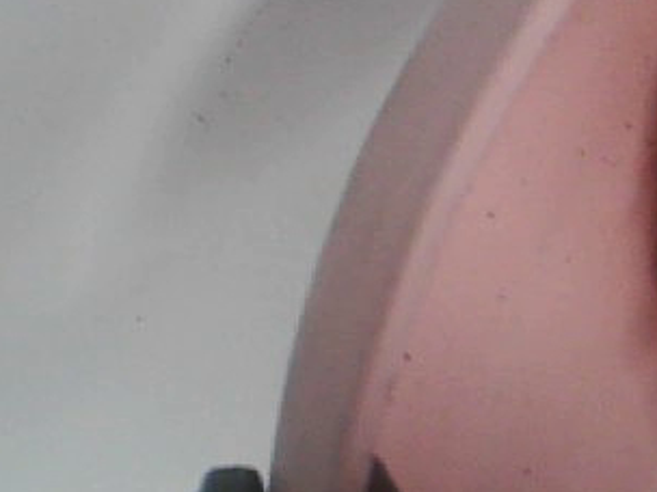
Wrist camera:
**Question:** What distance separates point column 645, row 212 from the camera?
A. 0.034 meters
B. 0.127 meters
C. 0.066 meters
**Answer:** B. 0.127 meters

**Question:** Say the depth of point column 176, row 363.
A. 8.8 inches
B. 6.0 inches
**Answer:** A. 8.8 inches

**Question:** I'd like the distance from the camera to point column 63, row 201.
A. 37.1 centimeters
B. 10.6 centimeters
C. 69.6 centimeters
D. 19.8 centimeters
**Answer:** D. 19.8 centimeters

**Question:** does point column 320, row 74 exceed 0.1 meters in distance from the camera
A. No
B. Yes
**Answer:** B. Yes

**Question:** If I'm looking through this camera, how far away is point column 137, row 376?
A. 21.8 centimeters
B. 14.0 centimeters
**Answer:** A. 21.8 centimeters

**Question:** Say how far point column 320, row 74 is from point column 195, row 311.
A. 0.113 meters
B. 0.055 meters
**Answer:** B. 0.055 meters

